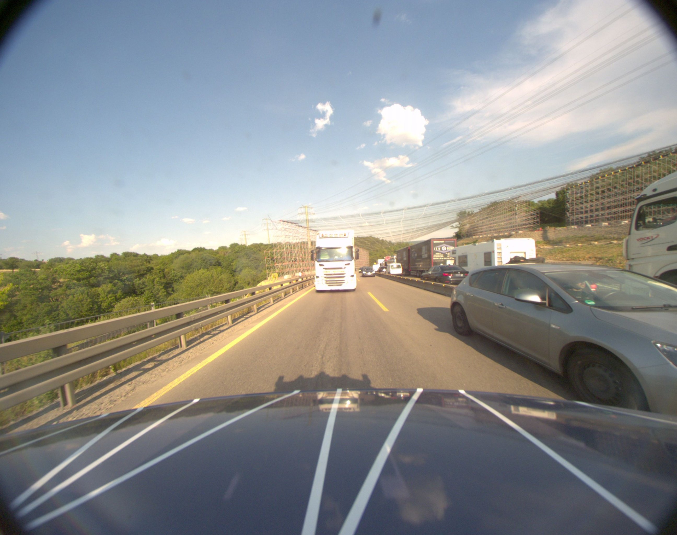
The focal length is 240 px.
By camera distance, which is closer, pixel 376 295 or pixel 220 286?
pixel 376 295

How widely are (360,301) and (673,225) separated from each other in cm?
943

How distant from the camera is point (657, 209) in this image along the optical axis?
20.7ft

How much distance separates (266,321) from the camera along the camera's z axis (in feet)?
24.9

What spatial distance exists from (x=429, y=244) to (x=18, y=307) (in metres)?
99.9

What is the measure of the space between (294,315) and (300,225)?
235ft

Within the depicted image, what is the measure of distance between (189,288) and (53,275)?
61.9 metres

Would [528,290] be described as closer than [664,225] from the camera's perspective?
Yes

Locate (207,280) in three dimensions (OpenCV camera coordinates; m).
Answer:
(-30.54, 2.32, 54.77)

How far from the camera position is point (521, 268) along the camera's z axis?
1263cm

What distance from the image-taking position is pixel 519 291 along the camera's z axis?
472 cm

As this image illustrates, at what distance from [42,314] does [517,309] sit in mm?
101226

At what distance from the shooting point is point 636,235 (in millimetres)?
6691

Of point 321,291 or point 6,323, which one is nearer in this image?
point 321,291

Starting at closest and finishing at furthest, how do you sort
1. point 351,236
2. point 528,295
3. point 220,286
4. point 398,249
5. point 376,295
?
point 528,295 < point 376,295 < point 351,236 < point 398,249 < point 220,286

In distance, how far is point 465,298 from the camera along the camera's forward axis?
14.3 ft

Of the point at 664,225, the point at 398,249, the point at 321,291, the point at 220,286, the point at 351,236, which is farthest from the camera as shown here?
the point at 220,286

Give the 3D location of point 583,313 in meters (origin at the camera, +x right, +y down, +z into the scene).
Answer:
(3.22, 0.57, 3.14)

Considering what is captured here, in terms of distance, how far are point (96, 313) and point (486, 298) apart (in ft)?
337

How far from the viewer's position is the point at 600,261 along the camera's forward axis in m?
60.3

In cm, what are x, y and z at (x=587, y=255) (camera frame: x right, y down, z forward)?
(6890, -414, 6607)

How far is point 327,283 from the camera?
543 inches

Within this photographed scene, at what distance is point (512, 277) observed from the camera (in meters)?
4.41
